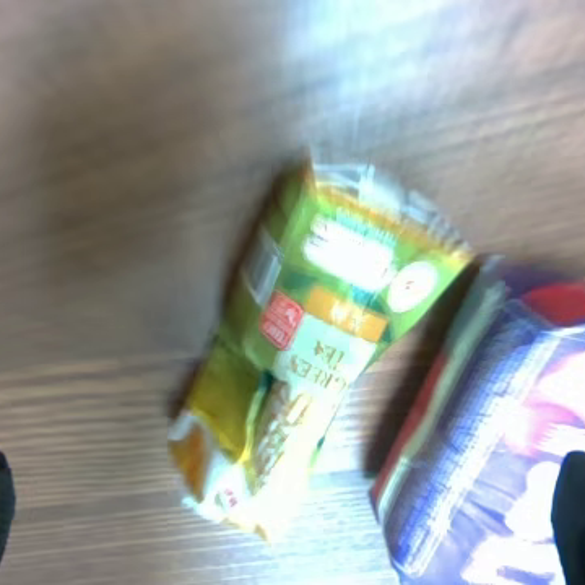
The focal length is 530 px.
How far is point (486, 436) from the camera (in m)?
0.179
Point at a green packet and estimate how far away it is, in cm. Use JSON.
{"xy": [356, 259], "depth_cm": 16.2}
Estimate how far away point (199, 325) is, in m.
0.220
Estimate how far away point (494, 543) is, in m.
0.194
